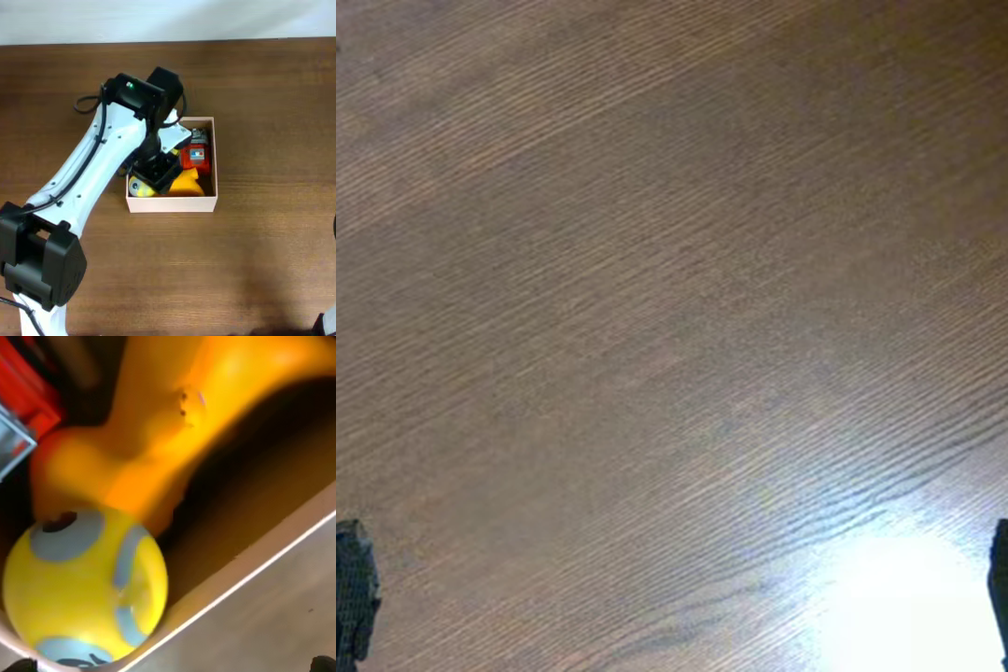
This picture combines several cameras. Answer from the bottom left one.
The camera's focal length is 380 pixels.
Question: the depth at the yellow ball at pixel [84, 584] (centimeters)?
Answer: roughly 11.8 cm

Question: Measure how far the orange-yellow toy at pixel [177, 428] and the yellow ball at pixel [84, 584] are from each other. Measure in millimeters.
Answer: roughly 64 mm

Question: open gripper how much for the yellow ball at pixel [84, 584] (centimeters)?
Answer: roughly 5.6 cm

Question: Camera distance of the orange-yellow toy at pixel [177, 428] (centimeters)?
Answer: roughly 13.6 cm

